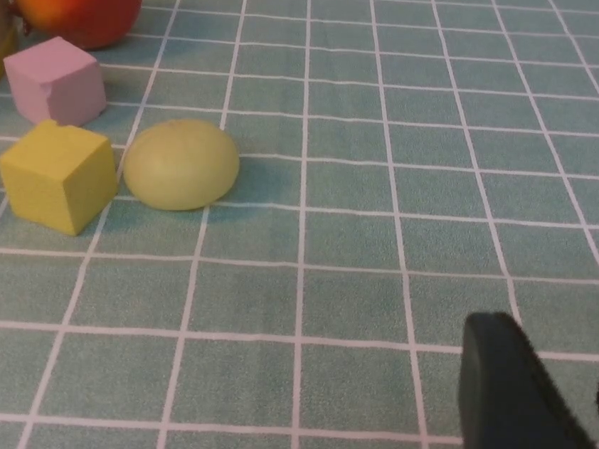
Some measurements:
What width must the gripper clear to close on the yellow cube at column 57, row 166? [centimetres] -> About 5.4 cm across.
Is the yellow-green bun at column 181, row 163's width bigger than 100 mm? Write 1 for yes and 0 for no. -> 0
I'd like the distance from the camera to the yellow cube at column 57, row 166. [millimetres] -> Estimated at 288 mm.
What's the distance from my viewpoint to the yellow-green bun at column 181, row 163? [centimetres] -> The camera is 30.1 cm from the yellow-green bun at column 181, row 163.
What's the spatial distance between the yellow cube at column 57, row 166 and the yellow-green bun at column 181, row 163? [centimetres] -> 5.4 cm
